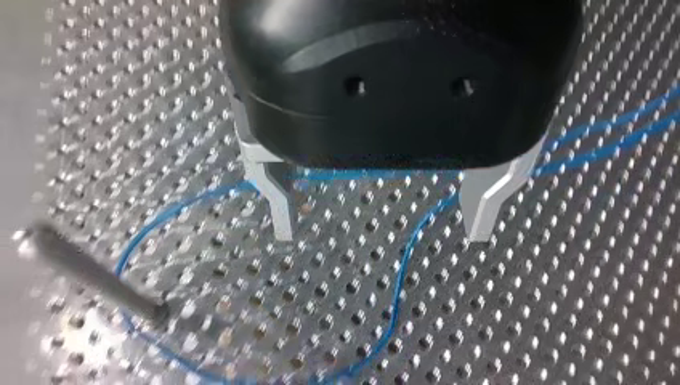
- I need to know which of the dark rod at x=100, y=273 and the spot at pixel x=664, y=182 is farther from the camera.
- the spot at pixel x=664, y=182
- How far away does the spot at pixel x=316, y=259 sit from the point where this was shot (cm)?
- around 31.3 cm
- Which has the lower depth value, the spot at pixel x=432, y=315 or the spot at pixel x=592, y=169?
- the spot at pixel x=432, y=315
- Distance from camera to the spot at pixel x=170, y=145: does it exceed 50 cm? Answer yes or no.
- no
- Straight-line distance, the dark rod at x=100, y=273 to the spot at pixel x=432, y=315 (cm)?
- around 19.8 cm
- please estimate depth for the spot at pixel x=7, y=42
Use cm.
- around 33.0 cm
